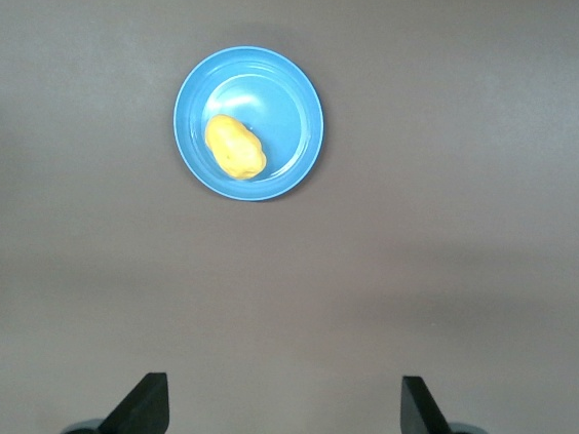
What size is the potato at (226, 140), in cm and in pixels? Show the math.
True size ≈ 9.1 cm
Opposite edges: (208, 122), (259, 172)
Apparent size = √((259 − 208)² + (172 − 122)²) = 71 px
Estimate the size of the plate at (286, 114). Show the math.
True size ≈ 20.2 cm
Opposite edges: (193, 68), (303, 178)
Apparent size = √((303 − 193)² + (178 − 68)²) = 156 px
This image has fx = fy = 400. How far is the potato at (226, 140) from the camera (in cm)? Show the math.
Distance from the camera = focal length × true size ÷ apparent size = 400 × 9.1 ÷ 71 = 51.3 cm
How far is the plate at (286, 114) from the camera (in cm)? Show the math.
Distance from the camera = focal length × true size ÷ apparent size = 400 × 20.2 ÷ 156 = 51.8 cm
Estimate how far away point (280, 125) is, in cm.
54.7
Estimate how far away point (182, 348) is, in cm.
62.6
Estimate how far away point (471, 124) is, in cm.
55.1
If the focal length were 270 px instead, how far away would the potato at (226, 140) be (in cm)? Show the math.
Distance from the camera = focal length × true size ÷ apparent size = 270 × 9.1 ÷ 71 = 34.6 cm
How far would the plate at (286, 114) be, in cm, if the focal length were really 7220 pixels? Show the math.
Distance from the camera = focal length × true size ÷ apparent size = 7220 × 20.2 ÷ 156 = 934.9 cm
